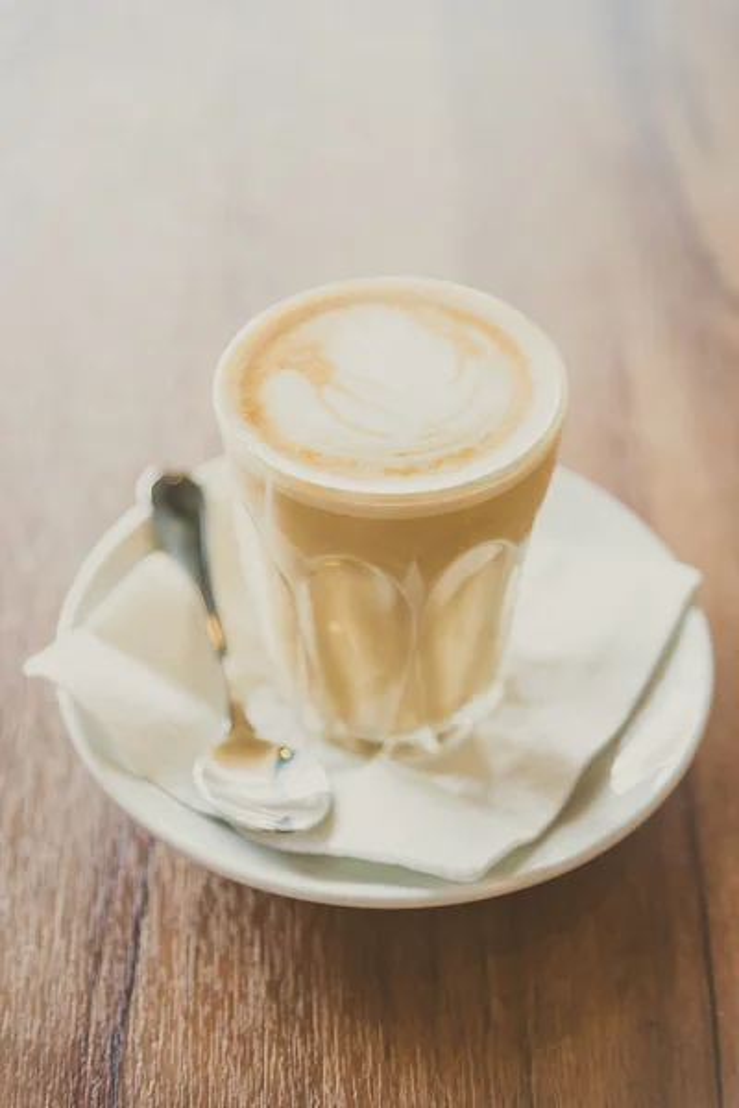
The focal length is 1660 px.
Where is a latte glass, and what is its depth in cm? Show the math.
Pixel: (388, 556)
Edge pixels: (374, 741), (411, 279)
Span in pixels = √((411 - 374)² + (741 - 279)²) = 463 px
Physical span ≈ 10.3 cm
Depth = focal length · physical span / span in pixels = 1660 · 10.3 / 463 = 36.9 cm
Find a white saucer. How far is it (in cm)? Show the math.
Pixel: (392, 885)
Edge pixels: (93, 774), (702, 730)
Span in pixels = √((702 - 93)² + (774 - 730)²) = 611 px
Physical span ≈ 13.1 cm
Depth = focal length · physical span / span in pixels = 1660 · 13.1 / 611 = 35.6 cm
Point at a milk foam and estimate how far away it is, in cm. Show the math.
Pixel: (396, 390)
Edge pixels: (237, 386), (562, 394)
Span in pixels = √((562 - 237)² + (394 - 386)²) = 325 px
Physical span ≈ 7.1 cm
Depth = focal length · physical span / span in pixels = 1660 · 7.1 / 325 = 36.3 cm
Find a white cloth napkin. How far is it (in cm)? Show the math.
Pixel: (387, 796)
Edge pixels: (26, 669), (636, 702)
Span in pixels = √((636 - 26)² + (702 - 669)²) = 611 px
Physical span ≈ 13.9 cm
Depth = focal length · physical span / span in pixels = 1660 · 13.9 / 611 = 37.8 cm
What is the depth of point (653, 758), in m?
0.363
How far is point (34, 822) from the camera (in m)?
0.373
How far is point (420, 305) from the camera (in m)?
0.385
